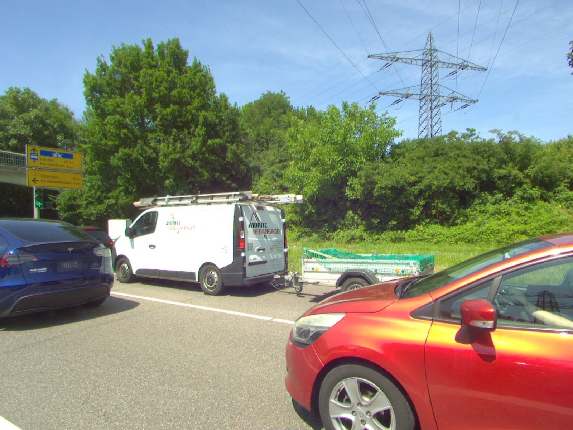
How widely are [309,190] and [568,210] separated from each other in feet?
39.9

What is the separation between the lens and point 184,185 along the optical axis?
23.7m

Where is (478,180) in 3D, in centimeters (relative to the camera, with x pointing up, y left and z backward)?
(174, -996, -1807)

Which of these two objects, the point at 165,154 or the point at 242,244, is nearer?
the point at 242,244

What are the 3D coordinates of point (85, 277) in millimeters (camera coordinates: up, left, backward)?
(-931, 3140, -5527)

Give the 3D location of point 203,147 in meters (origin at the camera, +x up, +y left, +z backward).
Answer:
(4.20, 5.42, -23.07)

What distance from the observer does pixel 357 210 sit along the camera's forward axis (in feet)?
63.2

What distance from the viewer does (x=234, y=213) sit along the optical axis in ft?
24.0

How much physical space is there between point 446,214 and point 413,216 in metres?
2.11

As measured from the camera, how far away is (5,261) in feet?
16.2

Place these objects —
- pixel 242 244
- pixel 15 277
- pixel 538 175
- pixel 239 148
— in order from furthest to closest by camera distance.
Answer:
pixel 239 148 → pixel 538 175 → pixel 242 244 → pixel 15 277

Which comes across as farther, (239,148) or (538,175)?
(239,148)

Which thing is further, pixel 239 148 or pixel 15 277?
pixel 239 148

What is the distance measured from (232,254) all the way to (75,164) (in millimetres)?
20305

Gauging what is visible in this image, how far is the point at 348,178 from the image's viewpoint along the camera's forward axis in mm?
19023

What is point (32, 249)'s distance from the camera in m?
5.09

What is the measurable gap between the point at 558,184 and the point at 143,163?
2405cm

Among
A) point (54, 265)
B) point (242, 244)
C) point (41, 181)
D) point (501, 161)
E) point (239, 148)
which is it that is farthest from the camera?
point (239, 148)

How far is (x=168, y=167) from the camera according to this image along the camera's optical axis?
22282 mm

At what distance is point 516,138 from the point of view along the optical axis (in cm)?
1726

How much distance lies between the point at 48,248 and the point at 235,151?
19.9m

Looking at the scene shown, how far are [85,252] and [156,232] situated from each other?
2852 millimetres

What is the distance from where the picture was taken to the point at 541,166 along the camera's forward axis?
16720mm
